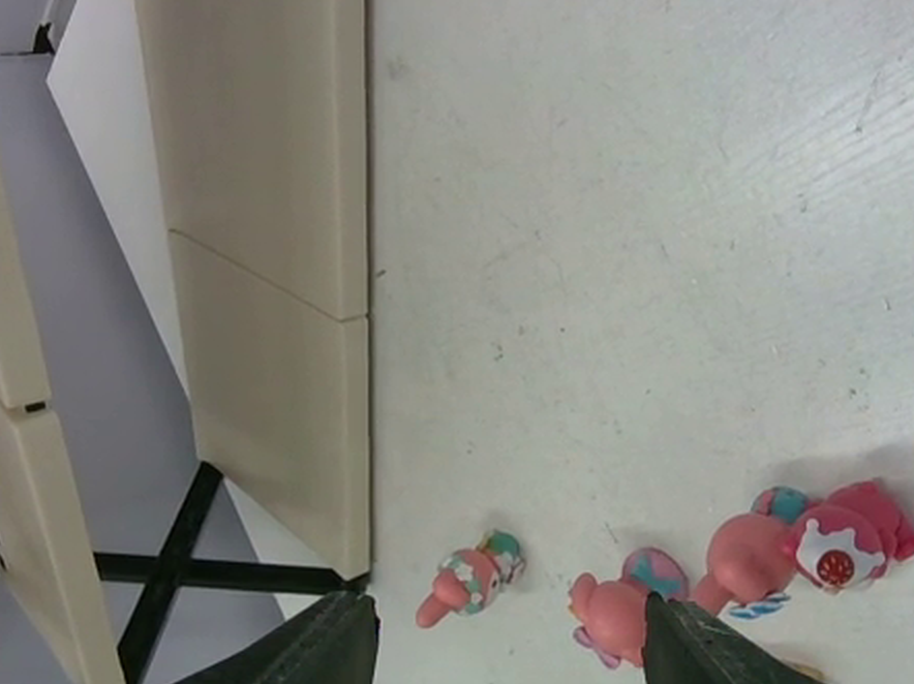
Query: gripper needs to line up with the pink figurine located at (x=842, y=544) — move left or right?
Result: right
Query: Holding the camera still, in which sideways direction must the pink rounded toy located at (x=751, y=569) be moved to be centred in the image?
Result: left
